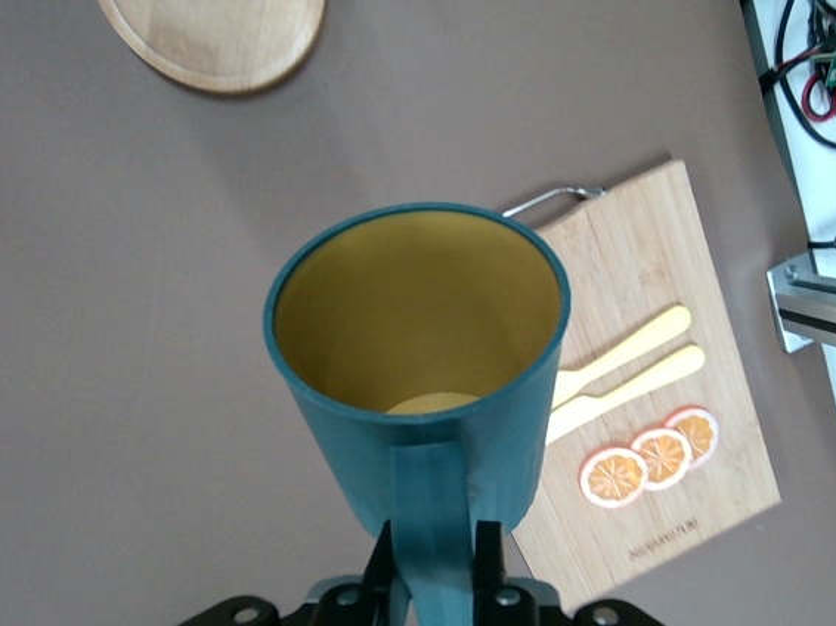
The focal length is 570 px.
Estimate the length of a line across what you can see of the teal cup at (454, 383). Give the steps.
Real span ≈ 10.9 cm
Opposite edges: (365, 214), (524, 516)
Apparent span = sqrt((524 - 365)^2 + (516 - 214)^2) = 341 px
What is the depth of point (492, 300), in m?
0.191
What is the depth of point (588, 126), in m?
0.428
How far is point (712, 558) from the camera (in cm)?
55.9
